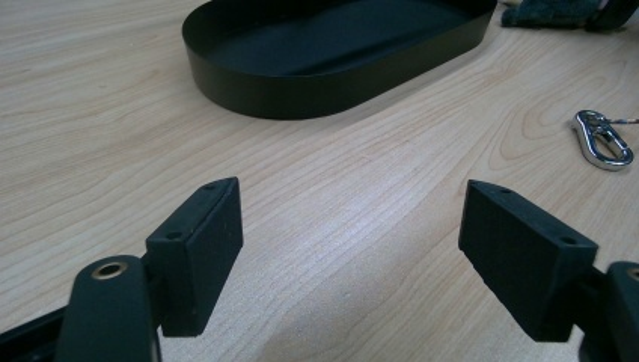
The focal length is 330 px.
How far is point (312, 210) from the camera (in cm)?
16.5
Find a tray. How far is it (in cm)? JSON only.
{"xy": [294, 58], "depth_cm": 26.8}
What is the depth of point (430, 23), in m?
0.326
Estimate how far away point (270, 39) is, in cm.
28.8
